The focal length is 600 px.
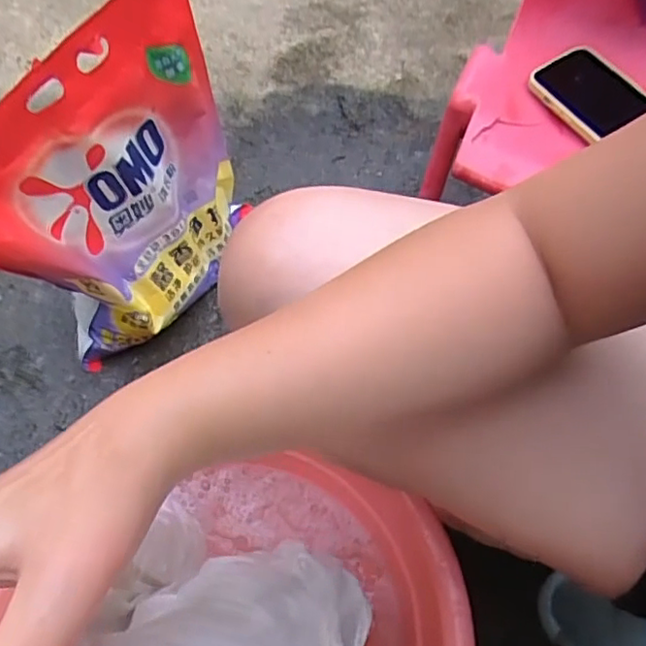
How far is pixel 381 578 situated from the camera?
2.028 ft

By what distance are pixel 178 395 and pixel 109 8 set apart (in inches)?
17.49

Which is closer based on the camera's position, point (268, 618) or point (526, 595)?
point (268, 618)

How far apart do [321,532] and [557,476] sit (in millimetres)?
348

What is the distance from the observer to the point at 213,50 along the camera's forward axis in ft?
3.188

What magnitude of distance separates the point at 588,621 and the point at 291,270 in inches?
17.63

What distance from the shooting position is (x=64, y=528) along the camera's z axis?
0.176 meters

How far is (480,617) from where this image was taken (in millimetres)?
623

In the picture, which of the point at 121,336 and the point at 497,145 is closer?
the point at 497,145

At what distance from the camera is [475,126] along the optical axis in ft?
1.924

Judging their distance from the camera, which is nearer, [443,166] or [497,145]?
[497,145]

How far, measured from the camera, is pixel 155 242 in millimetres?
707

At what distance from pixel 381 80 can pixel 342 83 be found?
60mm

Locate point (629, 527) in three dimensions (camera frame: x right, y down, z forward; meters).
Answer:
(0.185, 0.124, 0.372)

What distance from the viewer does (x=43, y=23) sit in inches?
39.59

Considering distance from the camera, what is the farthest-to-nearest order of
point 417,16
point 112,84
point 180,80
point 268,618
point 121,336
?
point 417,16
point 121,336
point 180,80
point 112,84
point 268,618

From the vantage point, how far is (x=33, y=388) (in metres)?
0.770

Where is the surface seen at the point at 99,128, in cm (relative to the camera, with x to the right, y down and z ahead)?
(-21.3, -18.4, 57.3)

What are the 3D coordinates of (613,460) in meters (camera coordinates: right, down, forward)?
(0.170, 0.081, 0.362)

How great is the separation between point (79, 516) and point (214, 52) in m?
0.929

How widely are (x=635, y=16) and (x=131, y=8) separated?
0.481m

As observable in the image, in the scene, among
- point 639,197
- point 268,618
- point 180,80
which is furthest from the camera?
point 180,80

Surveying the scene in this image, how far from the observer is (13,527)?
175 millimetres
